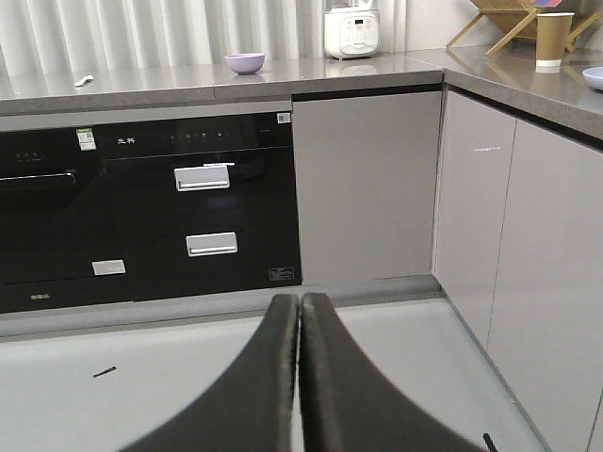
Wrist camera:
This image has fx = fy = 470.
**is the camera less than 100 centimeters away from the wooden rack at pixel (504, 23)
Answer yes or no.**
no

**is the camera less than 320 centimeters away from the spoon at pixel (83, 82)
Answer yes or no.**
yes

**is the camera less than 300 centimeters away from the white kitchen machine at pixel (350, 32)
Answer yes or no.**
yes

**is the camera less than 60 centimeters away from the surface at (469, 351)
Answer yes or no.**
no

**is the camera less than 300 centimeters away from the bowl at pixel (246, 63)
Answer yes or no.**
yes

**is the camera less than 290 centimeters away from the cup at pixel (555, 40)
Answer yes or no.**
yes

